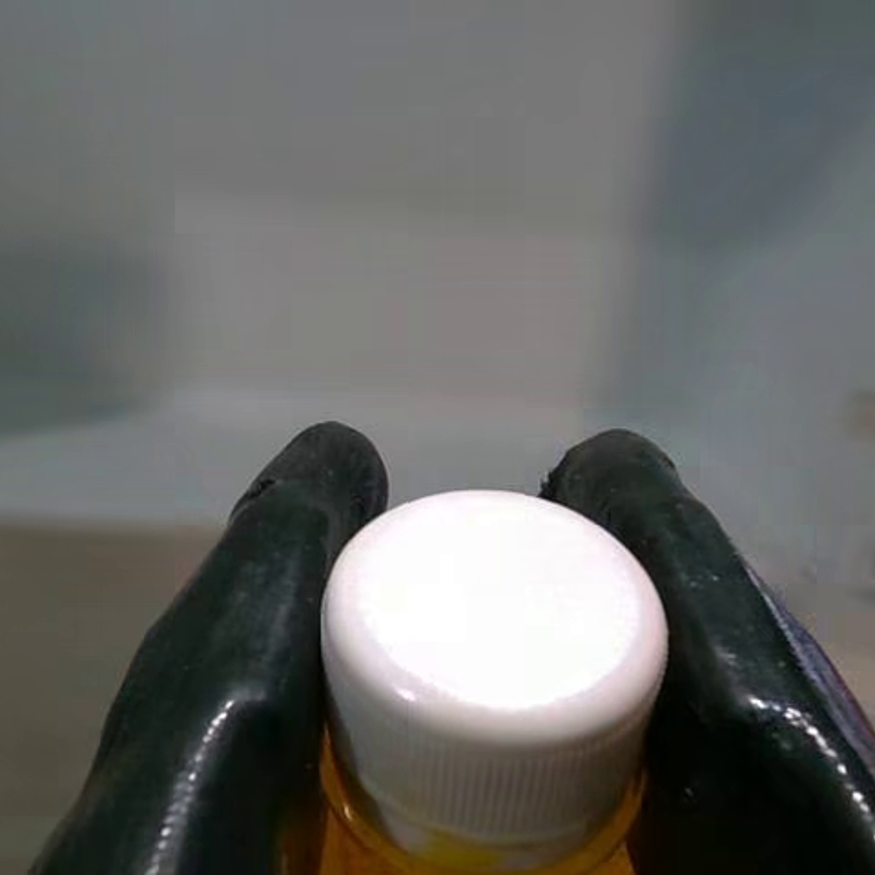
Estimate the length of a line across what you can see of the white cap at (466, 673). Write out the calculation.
True span ≈ 2.6 cm
Endpoints: (324, 651), (651, 702)
Span in the image = √((651 - 324)² + (702 - 651)²) = 331 px
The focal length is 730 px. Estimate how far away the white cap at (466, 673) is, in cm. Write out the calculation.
Distance = focal length × true span / span in the image = 730 × 2.6 / 331 = 5.7 cm
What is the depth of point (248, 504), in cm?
7.4
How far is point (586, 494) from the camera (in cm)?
8.2
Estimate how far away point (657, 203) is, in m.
0.227
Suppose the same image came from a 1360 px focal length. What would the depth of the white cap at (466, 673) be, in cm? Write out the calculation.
Distance = focal length × true span / span in the image = 1360 × 2.6 / 331 = 10.7 cm
